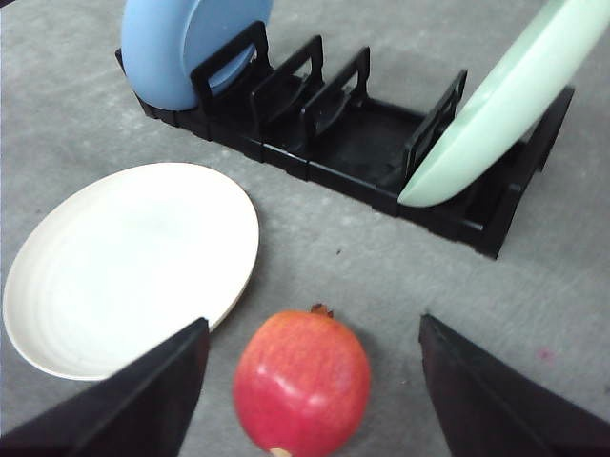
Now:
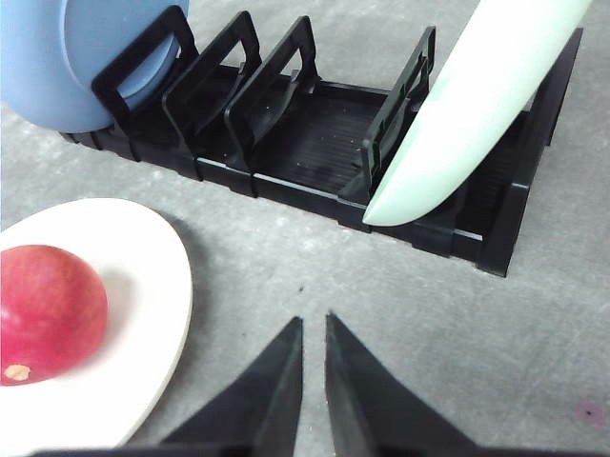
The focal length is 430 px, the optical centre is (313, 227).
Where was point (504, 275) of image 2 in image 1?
[495, 258]
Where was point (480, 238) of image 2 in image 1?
[481, 227]
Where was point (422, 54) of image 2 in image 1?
[455, 89]
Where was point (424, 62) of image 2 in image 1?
[455, 95]
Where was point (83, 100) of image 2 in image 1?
[181, 84]
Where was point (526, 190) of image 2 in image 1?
[519, 194]
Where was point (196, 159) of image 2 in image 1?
[263, 144]
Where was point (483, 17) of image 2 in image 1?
[507, 69]
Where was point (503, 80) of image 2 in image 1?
[514, 109]
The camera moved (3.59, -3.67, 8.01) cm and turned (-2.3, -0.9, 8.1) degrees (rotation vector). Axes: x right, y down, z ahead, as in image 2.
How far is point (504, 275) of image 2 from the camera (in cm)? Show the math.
In image 1: (495, 258)
Lens distortion: small
Without the rotation = (495, 258) rotated by (2.3, 0.9, -8.1) degrees = (504, 214)
Disparity in y = 214 - 275 = -61 px
Pixels from centre = 214 - 227 = -13 px
Depth = (focal length * move down - pixels from centre * move ahead) / disparity = (430 * (-3.67) - (-13) * 8.01) / (-61) = (-1578.1 - (-104.13)) / (-61) = -1473.97 / (-61) = 24.2 cm
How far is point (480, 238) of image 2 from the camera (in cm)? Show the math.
In image 1: (481, 227)
Lens distortion: small
Without the rotation = (481, 227) rotated by (2.3, 0.9, -8.1) degrees = (486, 185)
Disparity in y = 185 - 238 = -53 px
Pixels from centre = 185 - 227 = -42 px
Depth = (focal length * move down - pixels from centre * move ahead) / disparity = (430 * (-3.67) - (-42) * 8.01) / (-53) = (-1578.1 - (-336.42)) / (-53) = -1241.68 / (-53) = 23.4 cm
